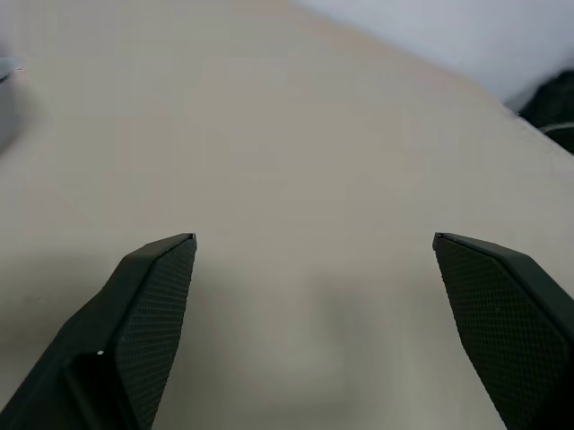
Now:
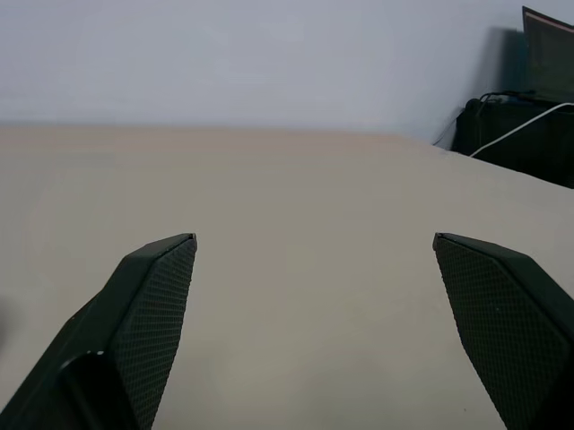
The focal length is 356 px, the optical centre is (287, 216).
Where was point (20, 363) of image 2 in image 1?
[38, 169]
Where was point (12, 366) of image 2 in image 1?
[29, 169]
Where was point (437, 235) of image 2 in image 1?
on the gripper
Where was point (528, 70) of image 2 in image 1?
out of view
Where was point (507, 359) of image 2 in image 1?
on the gripper
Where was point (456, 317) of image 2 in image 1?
on the gripper
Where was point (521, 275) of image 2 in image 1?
on the gripper
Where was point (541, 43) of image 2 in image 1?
out of view
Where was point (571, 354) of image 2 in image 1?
on the gripper
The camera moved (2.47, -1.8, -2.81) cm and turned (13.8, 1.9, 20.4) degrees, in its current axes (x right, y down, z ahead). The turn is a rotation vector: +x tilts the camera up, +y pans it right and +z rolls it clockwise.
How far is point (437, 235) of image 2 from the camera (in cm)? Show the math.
Match in image 1: it moves with the camera, so can't triangulate
Depth ≈ 10.4 cm
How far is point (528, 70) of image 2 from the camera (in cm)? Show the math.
Match in image 1: out of view, so can't triangulate
Depth ≈ 81.7 cm
